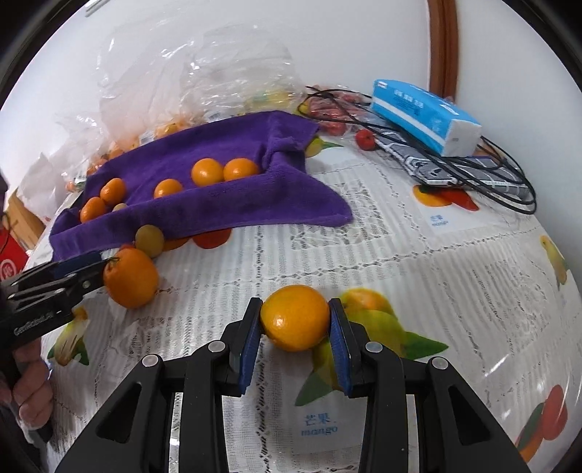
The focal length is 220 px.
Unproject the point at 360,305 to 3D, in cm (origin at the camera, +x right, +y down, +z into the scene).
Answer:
(3.9, 3.4, 12.6)

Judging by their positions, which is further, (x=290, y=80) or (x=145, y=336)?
(x=290, y=80)

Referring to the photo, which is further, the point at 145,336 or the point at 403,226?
the point at 403,226

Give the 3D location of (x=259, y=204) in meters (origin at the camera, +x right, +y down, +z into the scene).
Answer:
(-0.027, -0.033, 0.167)

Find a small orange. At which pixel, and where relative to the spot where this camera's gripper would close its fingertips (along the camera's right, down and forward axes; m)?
(294, 317), offset (-0.001, -0.005, -0.033)

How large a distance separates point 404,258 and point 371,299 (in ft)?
0.14

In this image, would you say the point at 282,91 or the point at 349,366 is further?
the point at 282,91

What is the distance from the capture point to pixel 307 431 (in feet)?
0.26

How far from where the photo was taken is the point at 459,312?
11.0 cm

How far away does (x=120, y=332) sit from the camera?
0.12 meters

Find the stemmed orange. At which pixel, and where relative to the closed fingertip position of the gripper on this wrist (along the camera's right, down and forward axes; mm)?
[130, 278], offset (-108, -16, -12)

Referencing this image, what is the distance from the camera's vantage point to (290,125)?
26.7 centimetres

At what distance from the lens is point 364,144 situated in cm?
24.9

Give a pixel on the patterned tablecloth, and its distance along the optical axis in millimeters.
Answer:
(400, 255), 145 millimeters

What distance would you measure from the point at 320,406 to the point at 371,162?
9.04 inches

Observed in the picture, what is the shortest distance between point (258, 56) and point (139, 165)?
0.847 feet

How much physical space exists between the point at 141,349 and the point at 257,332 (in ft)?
0.31

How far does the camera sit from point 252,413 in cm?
8.7

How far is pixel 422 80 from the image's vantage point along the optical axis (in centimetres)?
37.1

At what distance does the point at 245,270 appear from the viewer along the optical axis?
15.1cm
